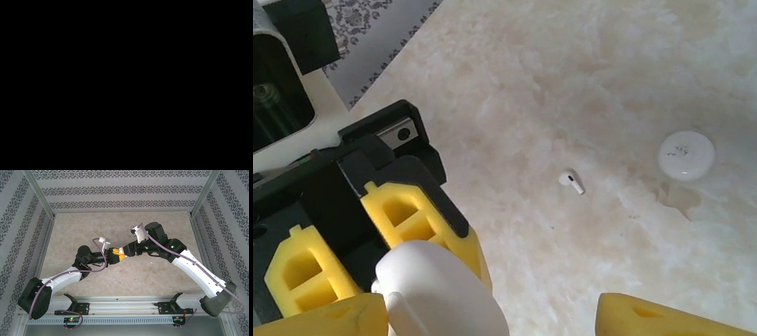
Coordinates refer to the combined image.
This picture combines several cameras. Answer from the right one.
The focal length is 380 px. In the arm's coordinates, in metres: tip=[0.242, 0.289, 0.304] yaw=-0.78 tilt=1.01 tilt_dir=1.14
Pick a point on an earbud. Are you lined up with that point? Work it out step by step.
Earbud: pixel (571, 182)
Spot straight below the gripper: (492, 312)
Error right in the picture: about -0.051 m (as if seen from straight overhead; perspective puts the point's pixel right of the landing spot)
Error up in the picture: about 0.162 m
Picture right, in the arm's axes = (cos(yaw), sin(yaw)) = (cos(-0.78), sin(-0.78)) = (0.711, -0.703)
Picture up, in the arm's axes = (-sin(yaw), cos(yaw)) = (0.703, 0.711)
Move = error right * picture right + error up * picture up = -0.051 * (0.711, -0.703) + 0.162 * (0.703, 0.711) = (0.078, 0.151) m
Goal = tip + move = (0.242, 0.289) + (0.078, 0.151) = (0.320, 0.440) m
Distance to move = sqrt(0.078^2 + 0.151^2) = 0.170 m
Lined up (within 0.02 m)? 0.170 >= 0.02, so no
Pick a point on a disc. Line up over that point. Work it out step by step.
Disc: pixel (686, 155)
Spot straight below the gripper: (492, 312)
Error right in the picture: about 0.062 m
Error up in the picture: about 0.159 m
Picture right, in the arm's axes = (cos(yaw), sin(yaw)) = (cos(-0.78), sin(-0.78)) = (0.711, -0.703)
Picture up, in the arm's axes = (-sin(yaw), cos(yaw)) = (0.703, 0.711)
Move = error right * picture right + error up * picture up = 0.062 * (0.711, -0.703) + 0.159 * (0.703, 0.711) = (0.156, 0.069) m
Goal = tip + move = (0.242, 0.289) + (0.156, 0.069) = (0.398, 0.358) m
Distance to move = sqrt(0.156^2 + 0.069^2) = 0.171 m
Lined up before the move (within 0.02 m)? 0.171 >= 0.02, so no
